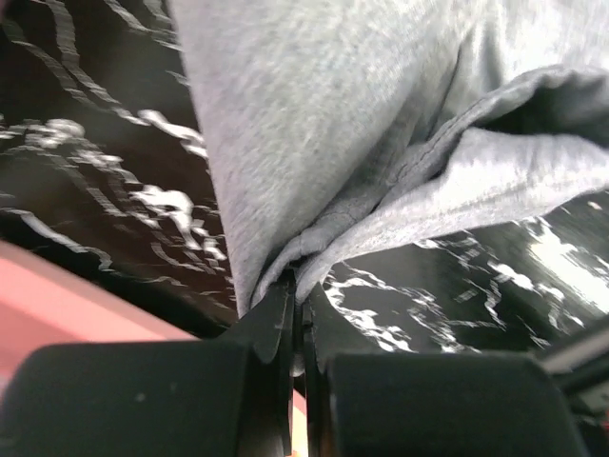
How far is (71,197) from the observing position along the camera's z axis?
0.27m

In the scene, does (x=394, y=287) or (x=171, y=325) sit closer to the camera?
(x=394, y=287)

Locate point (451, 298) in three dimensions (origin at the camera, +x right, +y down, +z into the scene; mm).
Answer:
(106, 48, 270)

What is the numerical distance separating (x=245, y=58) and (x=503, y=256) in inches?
7.93

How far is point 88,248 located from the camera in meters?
0.29

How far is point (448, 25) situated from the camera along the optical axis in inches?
6.88

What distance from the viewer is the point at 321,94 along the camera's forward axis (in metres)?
0.16

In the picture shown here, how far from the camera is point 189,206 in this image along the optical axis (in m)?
0.26

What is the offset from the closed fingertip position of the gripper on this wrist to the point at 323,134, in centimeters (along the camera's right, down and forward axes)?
(0.9, -6.1, 1.0)

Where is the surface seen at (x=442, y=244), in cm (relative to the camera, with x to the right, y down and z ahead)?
(9.0, 0.8, 24.5)

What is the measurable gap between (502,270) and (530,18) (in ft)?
0.50

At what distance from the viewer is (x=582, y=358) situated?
33 mm

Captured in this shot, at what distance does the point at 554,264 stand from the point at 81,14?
31.9 centimetres

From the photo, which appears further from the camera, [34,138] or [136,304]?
[136,304]

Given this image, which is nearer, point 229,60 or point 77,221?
point 229,60

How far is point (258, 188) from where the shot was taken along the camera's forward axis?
0.482ft

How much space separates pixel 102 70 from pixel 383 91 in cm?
16.2

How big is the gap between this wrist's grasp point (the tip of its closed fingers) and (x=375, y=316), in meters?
0.16

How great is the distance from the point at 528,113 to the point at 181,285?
0.861 ft

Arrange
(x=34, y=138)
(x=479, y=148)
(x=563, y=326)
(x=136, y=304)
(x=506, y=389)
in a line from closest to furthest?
1. (x=506, y=389)
2. (x=479, y=148)
3. (x=34, y=138)
4. (x=563, y=326)
5. (x=136, y=304)

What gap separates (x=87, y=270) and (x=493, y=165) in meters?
0.31

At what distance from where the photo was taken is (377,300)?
281 mm

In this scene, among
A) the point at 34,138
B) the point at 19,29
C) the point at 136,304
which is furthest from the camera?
the point at 136,304

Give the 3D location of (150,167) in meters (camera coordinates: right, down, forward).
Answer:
(-0.102, -0.043, 0.244)

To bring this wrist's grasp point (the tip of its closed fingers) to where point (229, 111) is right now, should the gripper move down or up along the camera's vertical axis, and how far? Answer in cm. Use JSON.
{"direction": "up", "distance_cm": 6.8}

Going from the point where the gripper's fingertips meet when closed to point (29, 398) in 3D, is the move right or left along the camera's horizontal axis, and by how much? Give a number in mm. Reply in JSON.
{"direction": "left", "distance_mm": 21}

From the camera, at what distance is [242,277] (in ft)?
0.45
